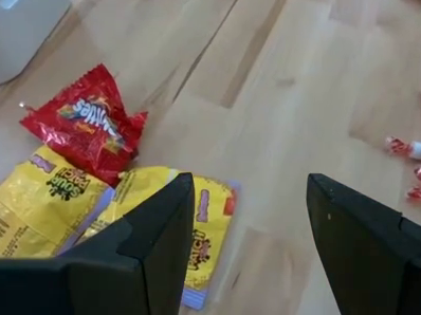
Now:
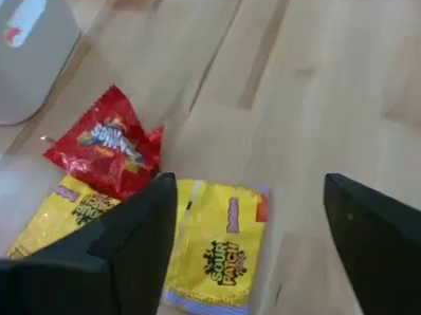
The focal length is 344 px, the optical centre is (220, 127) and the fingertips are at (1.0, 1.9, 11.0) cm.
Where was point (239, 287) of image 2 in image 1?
[201, 272]
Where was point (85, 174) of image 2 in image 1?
[62, 147]
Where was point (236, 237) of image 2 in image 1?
[204, 226]
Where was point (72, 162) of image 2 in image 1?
[50, 133]
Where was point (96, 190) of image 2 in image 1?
[73, 164]
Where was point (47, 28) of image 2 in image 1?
out of view
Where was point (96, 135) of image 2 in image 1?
[78, 111]
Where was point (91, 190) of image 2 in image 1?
[67, 164]
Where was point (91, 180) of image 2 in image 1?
[68, 153]
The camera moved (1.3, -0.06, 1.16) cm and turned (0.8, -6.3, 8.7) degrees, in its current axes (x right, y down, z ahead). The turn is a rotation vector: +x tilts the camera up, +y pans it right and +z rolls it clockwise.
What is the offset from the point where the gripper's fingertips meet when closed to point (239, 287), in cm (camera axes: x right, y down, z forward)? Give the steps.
Same point in image 1: (201, 272)
Lens distortion: small
Corrected for the turn = (201, 272) rotated by (-0.8, 6.3, -8.7) degrees = (261, 277)
Disparity in x = 261 - 239 = 22 px
Pixels from centre = 261 - 220 = 41 px
Depth = (focal length * move right - pixels from centre * move ahead) / disparity = (344 * 1.3 - 41 * 1.16) / 22 = (447.2 - 47.56) / 22 = 399.64 / 22 = 18.2 cm
Right of the camera = (x - centre x) * depth / focal length = (239 - 220) * 18.2 / 344 = 1.0 cm
Down from the camera = (y - centre y) * depth / focal length = (287 - 127) * 18.2 / 344 = 8.5 cm
From the fingertips = (right, down, depth) - fingertips = (1.0, 8.5, 18.2) - (1.0, 1.9, 11.0) = (0.0, 6.6, 7.2) cm
Between the fingers? no
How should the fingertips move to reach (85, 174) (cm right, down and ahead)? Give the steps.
Same point in image 1: (62, 147)
Lens distortion: small
Corrected for the turn = (62, 147) rotated by (-0.8, 6.3, -8.7) degrees = (110, 171)
Disparity in x = 110 - 85 = 25 px
Pixels from centre = 110 - 220 = -110 px
Depth = (focal length * move right - pixels from centre * move ahead) / disparity = (344 * 1.3 - (-110) * 1.16) / 25 = (447.2 - (-127.6)) / 25 = 574.8 / 25 = 23.0 cm
Right of the camera = (x - centre x) * depth / focal length = (85 - 220) * 23.0 / 344 = -9.0 cm
Down from the camera = (y - centre y) * depth / focal length = (174 - 127) * 23.0 / 344 = 3.1 cm
From the fingertips = (right, down, depth) - fingertips = (-9.0, 3.1, 23.0) - (1.0, 1.9, 11.0) = (-10.0, 1.2, 12.0) cm
Between the fingers? no
